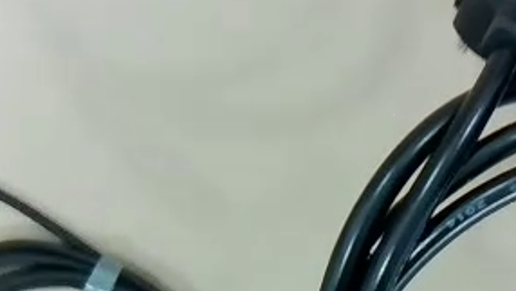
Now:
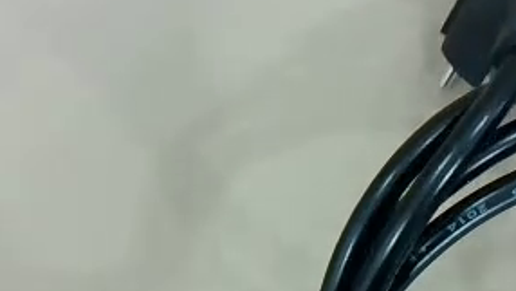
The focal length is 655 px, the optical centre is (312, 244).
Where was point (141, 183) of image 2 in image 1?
out of view
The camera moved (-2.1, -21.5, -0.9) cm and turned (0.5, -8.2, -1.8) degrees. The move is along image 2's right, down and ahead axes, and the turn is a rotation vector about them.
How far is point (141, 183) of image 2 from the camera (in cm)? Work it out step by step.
In image 1: out of view, so can't triangulate
Estimated depth ≈ 21.8 cm
